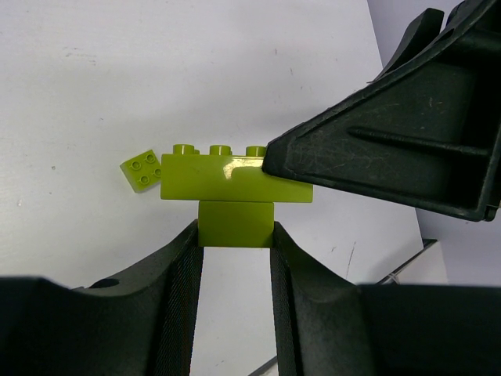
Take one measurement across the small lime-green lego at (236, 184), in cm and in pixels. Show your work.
True span ≈ 1.9 cm
Edge pixels: (236, 200), (237, 155)
Span in pixels = √((237 − 236)² + (200 − 155)²) = 45 px
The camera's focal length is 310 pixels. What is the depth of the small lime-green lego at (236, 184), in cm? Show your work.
Distance from the camera = focal length × true span ÷ span in pixels = 310 × 1.9 ÷ 45 = 13.1 cm
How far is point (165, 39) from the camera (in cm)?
34.9
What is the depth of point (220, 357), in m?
0.342
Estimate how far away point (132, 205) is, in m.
0.308
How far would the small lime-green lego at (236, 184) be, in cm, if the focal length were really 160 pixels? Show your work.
Distance from the camera = focal length × true span ÷ span in pixels = 160 × 1.9 ÷ 45 = 6.8 cm
